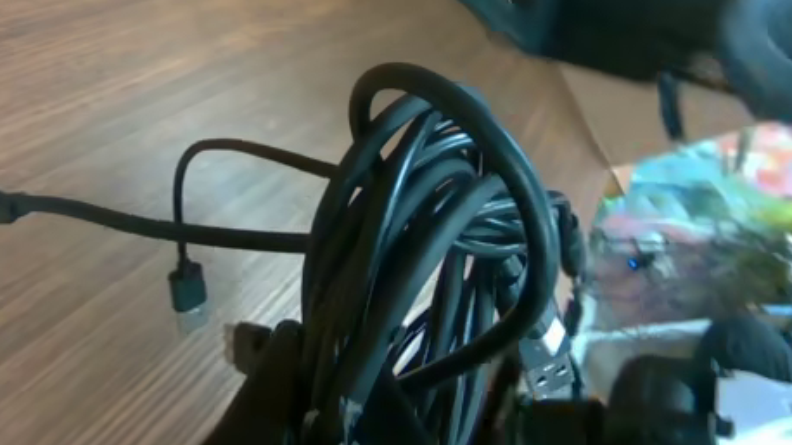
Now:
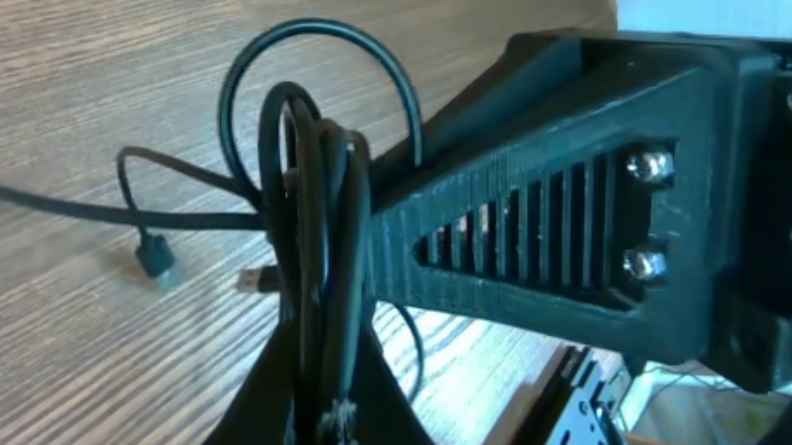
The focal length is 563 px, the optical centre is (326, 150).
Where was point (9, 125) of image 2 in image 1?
[90, 151]
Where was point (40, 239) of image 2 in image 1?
[127, 242]
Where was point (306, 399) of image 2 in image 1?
on the gripper
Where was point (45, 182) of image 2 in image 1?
[123, 195]
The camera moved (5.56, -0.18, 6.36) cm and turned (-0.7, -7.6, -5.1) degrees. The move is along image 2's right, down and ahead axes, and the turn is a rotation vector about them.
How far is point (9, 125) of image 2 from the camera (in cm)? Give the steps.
Same point in image 1: (90, 151)
Lens distortion: small
Without the rotation = (90, 151) rotated by (0.7, 7.6, 5.1) degrees = (175, 127)
Shift in x = 175 - 9 = 166 px
Pixels from centre = 175 - 326 = -151 px
Depth = (focal length * move right - pixels from centre * move ahead) / shift = (563 * 5.56 - (-151) * 6.36) / 166 = (3130.28 - (-960.36)) / 166 = 4090.64 / 166 = 24.6 cm
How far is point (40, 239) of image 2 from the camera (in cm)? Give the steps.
Same point in image 1: (127, 242)
Lens distortion: small
Without the rotation = (127, 242) rotated by (0.7, 7.6, 5.1) degrees = (201, 218)
Shift in x = 201 - 40 = 161 px
Pixels from centre = 201 - 326 = -125 px
Depth = (focal length * move right - pixels from centre * move ahead) / shift = (563 * 5.56 - (-125) * 6.36) / 161 = (3130.28 - (-795)) / 161 = 3925.28 / 161 = 24.4 cm
